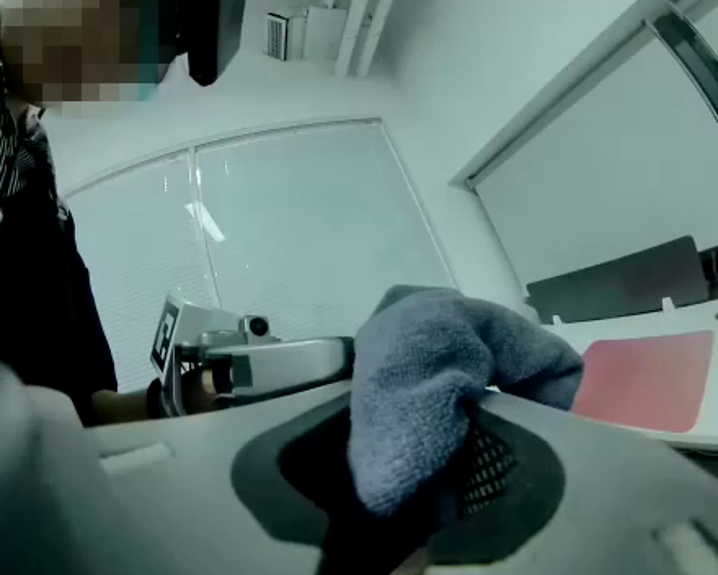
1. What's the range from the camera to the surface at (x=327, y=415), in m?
Roughly 0.076 meters.
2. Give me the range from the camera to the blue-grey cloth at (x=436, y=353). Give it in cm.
Roughly 7.9 centimeters.
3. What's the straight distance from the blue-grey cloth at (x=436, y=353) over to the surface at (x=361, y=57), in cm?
Roughly 207.7 centimeters.
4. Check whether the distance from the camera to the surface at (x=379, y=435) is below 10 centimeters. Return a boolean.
True
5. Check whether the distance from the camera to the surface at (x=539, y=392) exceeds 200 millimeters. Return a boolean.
False
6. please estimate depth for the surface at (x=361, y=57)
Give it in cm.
Roughly 135.2 centimeters.
